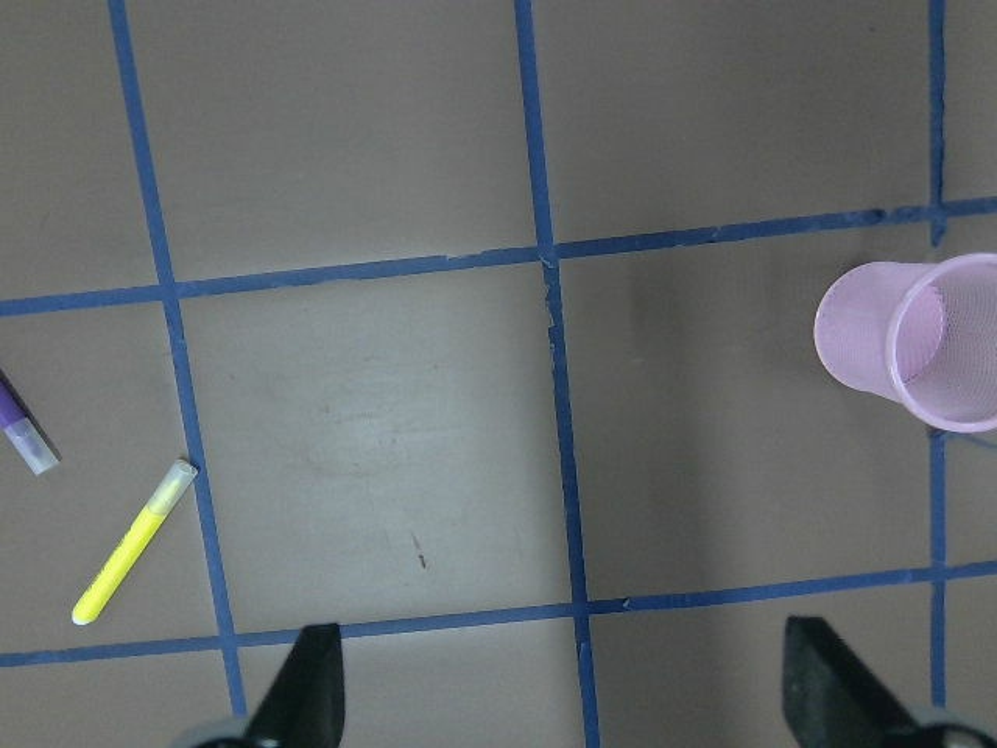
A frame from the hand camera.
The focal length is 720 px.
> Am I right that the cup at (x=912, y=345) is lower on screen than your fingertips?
no
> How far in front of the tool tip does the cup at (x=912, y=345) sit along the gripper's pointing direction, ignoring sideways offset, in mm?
304
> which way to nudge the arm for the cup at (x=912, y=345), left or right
right
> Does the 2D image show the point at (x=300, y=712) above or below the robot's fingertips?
below
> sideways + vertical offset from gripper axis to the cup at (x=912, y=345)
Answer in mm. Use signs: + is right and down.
243, -44
